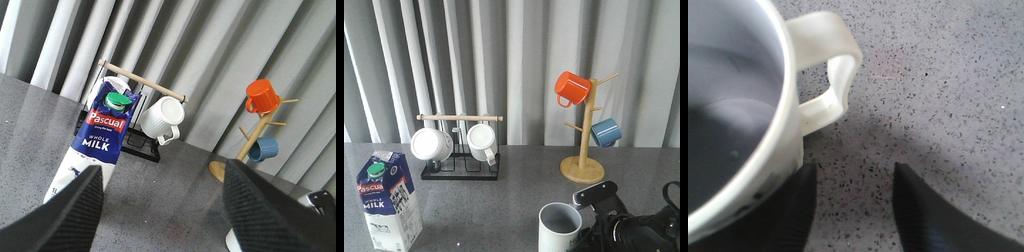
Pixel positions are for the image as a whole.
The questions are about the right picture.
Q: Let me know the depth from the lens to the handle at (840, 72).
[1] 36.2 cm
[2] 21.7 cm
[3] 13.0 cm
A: 3
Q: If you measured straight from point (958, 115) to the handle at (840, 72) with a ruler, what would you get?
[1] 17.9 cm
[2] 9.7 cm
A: 2
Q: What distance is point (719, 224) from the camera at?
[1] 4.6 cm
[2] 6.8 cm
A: 2
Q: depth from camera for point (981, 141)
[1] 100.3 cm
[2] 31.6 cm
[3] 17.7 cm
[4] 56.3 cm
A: 3
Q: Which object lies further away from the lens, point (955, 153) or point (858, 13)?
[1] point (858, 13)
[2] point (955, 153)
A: 1
